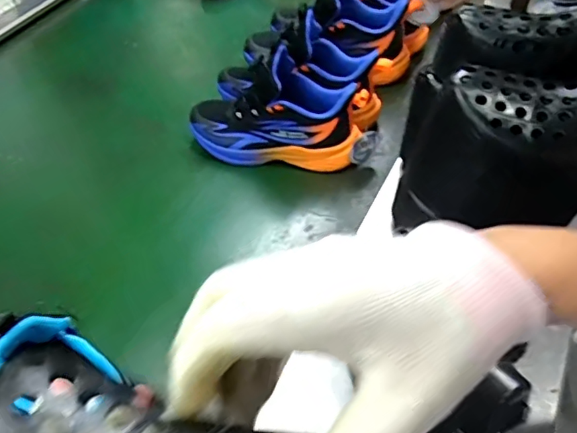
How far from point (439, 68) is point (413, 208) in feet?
0.502

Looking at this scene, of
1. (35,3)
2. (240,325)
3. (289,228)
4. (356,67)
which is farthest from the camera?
(35,3)

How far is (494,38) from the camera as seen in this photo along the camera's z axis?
19.88 inches

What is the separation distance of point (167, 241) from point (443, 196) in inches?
13.94

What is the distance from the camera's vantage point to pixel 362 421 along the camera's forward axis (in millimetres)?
180

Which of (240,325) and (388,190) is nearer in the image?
(240,325)

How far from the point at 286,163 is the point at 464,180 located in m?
0.280

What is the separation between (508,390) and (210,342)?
263 millimetres

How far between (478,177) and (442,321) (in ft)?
1.140

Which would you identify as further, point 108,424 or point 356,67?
point 356,67

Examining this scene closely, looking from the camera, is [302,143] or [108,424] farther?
[302,143]

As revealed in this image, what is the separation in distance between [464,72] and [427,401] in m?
0.376

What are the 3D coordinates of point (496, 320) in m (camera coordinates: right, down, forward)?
(0.075, 0.037, 0.191)

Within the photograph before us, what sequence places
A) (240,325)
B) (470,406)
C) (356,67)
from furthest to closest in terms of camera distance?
1. (356,67)
2. (470,406)
3. (240,325)

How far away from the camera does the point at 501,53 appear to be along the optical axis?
1.656ft

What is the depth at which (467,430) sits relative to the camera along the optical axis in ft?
1.227

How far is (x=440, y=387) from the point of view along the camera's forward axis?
0.185m

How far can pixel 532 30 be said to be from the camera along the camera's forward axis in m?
0.498

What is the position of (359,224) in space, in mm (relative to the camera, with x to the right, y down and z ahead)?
(88, 10, 656)

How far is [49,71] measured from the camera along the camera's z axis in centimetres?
116.7

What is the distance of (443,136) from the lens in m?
0.513

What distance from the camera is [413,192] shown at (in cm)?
57.3

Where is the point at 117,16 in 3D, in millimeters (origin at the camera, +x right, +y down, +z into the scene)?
(-404, -471, 1234)
